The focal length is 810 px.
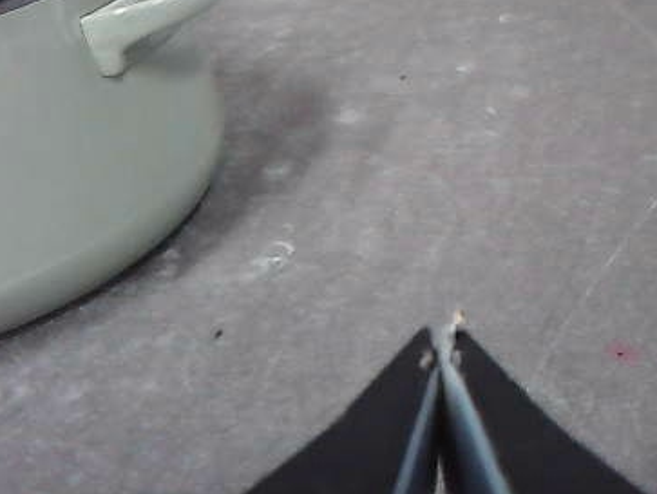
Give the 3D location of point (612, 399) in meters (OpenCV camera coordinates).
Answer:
(0.096, 0.052, 0.271)

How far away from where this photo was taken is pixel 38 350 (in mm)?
354

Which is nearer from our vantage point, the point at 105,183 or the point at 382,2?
the point at 105,183

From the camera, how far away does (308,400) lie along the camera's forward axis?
11.83 inches

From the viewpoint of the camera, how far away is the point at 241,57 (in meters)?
0.584

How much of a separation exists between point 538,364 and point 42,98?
0.204 m

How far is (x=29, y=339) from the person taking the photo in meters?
0.361

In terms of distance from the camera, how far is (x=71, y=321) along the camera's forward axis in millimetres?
367

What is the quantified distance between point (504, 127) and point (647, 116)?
77 mm

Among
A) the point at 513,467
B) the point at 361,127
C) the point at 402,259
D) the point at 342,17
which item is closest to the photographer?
the point at 513,467

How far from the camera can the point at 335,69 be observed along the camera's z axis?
538 millimetres

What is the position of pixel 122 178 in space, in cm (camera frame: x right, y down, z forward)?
(-8.2, -2.8, 34.4)

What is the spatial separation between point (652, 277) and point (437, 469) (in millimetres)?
218

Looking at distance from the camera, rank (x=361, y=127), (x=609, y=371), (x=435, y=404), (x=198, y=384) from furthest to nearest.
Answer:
(x=361, y=127) > (x=198, y=384) > (x=609, y=371) > (x=435, y=404)

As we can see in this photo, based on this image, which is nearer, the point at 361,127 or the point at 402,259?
the point at 402,259

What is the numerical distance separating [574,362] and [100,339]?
0.625ft

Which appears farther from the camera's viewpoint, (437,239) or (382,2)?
(382,2)

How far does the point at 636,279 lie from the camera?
315mm

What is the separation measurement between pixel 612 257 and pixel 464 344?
0.229 meters

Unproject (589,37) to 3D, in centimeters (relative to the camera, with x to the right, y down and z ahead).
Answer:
(16.9, -13.7, 50.9)

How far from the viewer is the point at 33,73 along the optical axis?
1.005 ft

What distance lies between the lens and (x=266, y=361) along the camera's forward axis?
1.057 ft

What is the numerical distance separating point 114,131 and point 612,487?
0.286 metres
